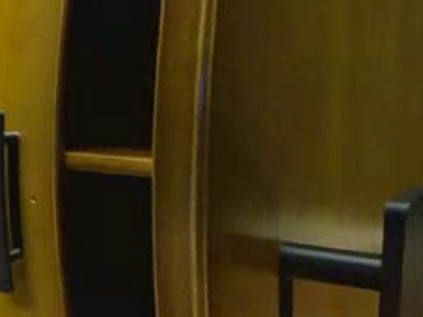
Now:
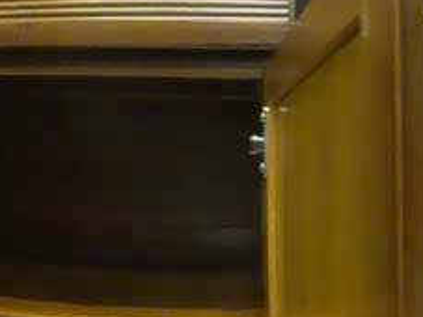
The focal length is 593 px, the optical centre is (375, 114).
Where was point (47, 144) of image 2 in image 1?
hidden
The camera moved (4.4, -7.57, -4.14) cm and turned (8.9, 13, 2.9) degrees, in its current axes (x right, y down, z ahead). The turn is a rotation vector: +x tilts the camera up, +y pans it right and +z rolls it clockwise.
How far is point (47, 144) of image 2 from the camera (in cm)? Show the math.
Same point in image 1: hidden, so can't triangulate
Estimated depth ≈ 77.6 cm
